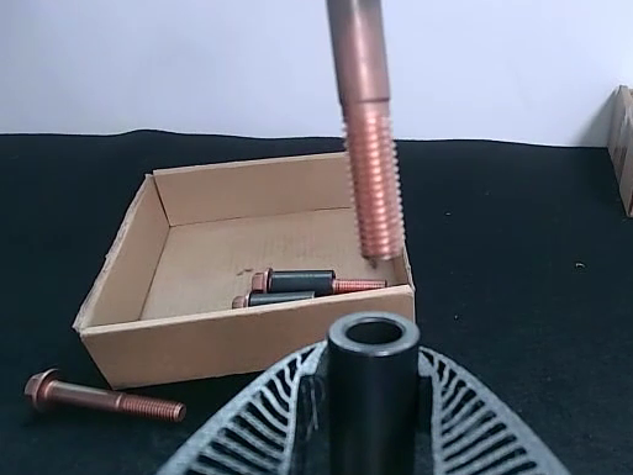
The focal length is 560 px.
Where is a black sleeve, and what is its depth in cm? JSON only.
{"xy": [373, 404], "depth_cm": 11.7}
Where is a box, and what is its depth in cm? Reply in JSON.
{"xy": [221, 337], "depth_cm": 26.5}
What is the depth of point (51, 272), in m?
0.376
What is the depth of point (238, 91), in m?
0.484
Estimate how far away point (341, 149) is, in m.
0.482
